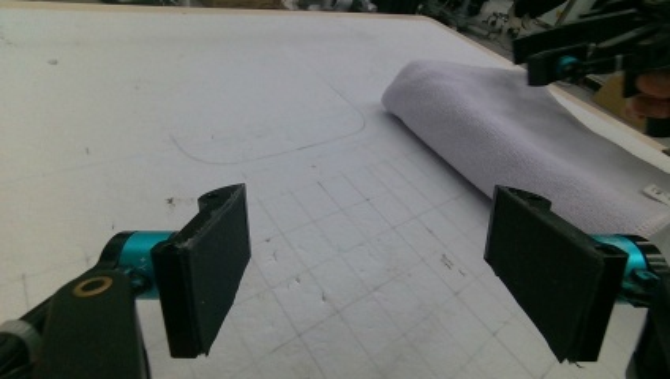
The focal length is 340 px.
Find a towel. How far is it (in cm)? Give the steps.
Position in the image: (492, 122)
Opposite edges: (410, 65), (648, 235)
Span in the image = √((648 - 410)² + (235 - 65)²) = 292 px
Actual span ≈ 18.2 cm
Depth = focal length · actual span / span in the image = 340 · 18.2 / 292 = 21.2 cm
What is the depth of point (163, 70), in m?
0.255
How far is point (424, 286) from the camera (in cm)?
16.9
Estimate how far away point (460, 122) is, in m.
0.234
